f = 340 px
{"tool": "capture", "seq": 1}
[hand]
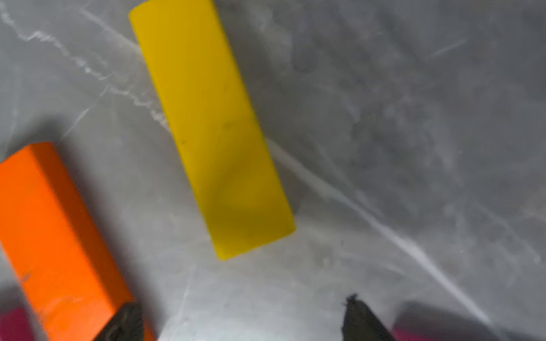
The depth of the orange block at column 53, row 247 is 12 cm.
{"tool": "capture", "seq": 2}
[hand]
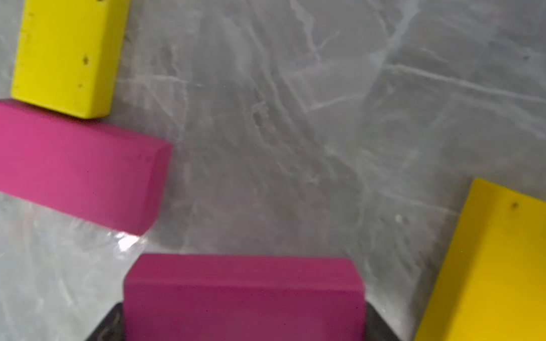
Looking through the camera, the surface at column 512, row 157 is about 12 cm away.
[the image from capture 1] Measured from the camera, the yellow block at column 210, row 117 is 12 cm away.
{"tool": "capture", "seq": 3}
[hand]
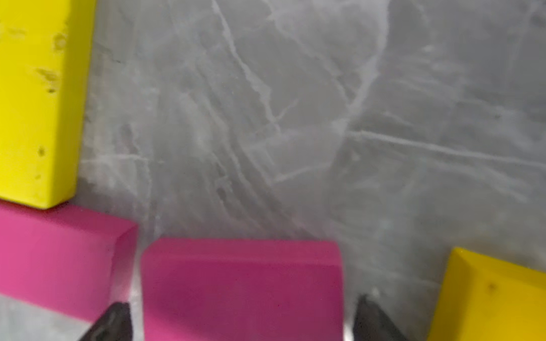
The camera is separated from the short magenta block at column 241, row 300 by 10 cm.
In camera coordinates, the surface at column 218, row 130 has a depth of 11 cm.
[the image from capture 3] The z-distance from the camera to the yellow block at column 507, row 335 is 10 cm.
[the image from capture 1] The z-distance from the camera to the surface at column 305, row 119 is 14 cm.
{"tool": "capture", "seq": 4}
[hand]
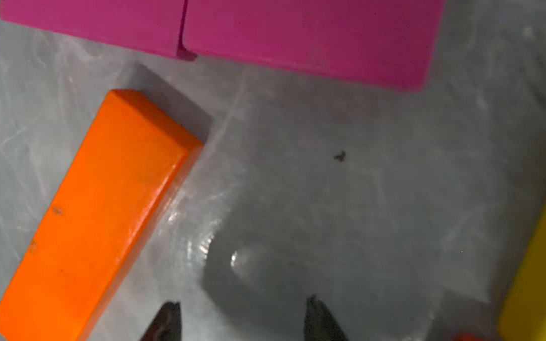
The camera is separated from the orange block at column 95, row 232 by 10 cm.
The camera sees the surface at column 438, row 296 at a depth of 10 cm.
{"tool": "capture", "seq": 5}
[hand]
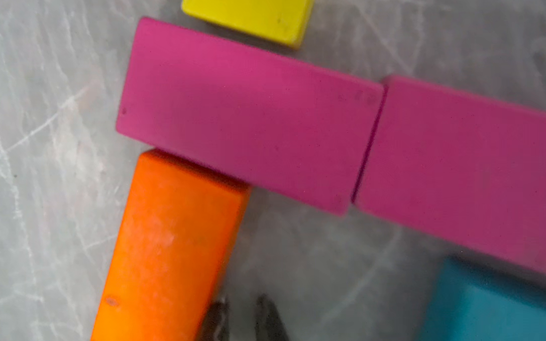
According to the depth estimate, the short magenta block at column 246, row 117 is 8 cm from the camera.
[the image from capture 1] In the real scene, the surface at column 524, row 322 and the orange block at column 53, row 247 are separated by 18 cm, point to point.
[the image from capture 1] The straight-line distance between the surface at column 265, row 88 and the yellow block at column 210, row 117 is 3 cm.
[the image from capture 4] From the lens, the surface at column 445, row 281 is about 10 cm away.
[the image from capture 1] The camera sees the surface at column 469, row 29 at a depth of 13 cm.
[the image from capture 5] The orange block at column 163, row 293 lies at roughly 9 cm from the camera.
